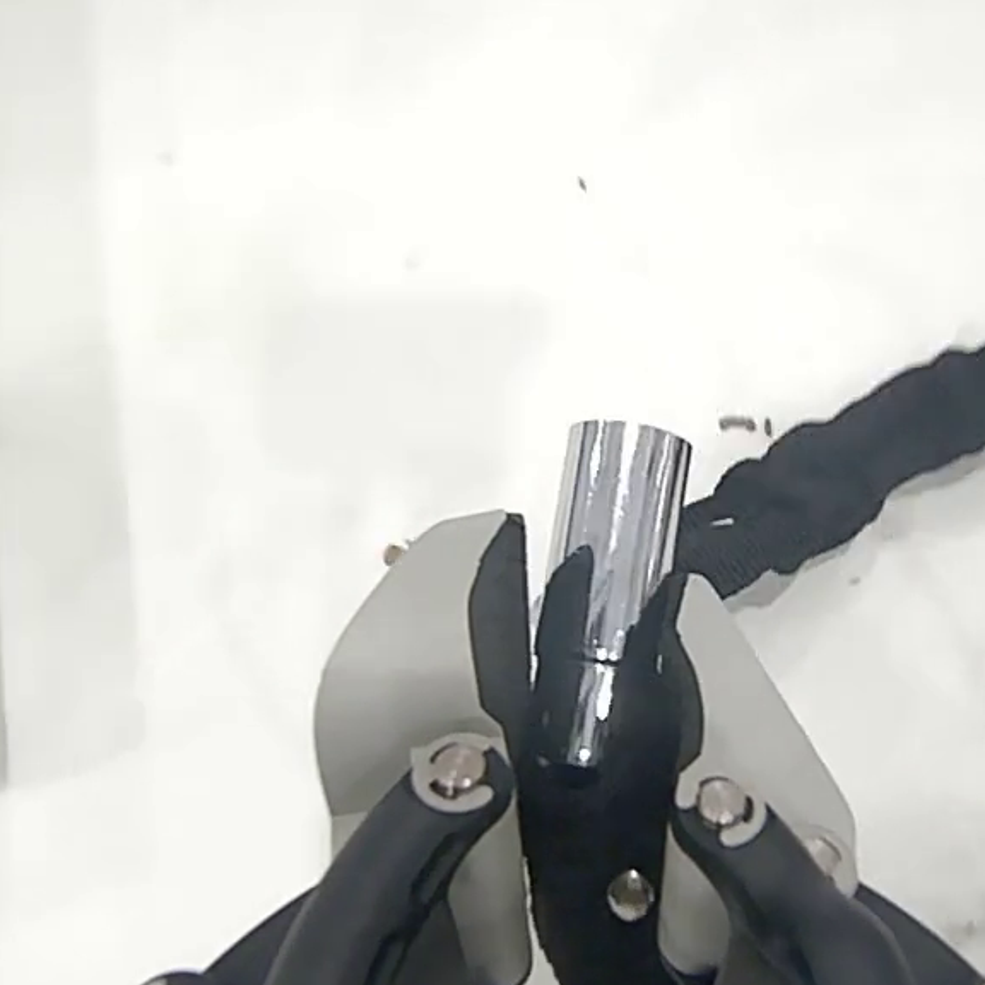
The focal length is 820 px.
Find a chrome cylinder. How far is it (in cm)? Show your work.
Pixel: (621, 495)
Edges: (577, 769), (633, 424)
Apparent size = √((633 − 577)² + (769 − 424)²) = 350 px
Physical size ≈ 5.3 cm
Distance = focal length × physical size / apparent size = 820 × 5.3 / 350 = 12.4 cm
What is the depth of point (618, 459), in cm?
12.5
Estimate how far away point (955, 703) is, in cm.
16.3
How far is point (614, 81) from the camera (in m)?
0.212
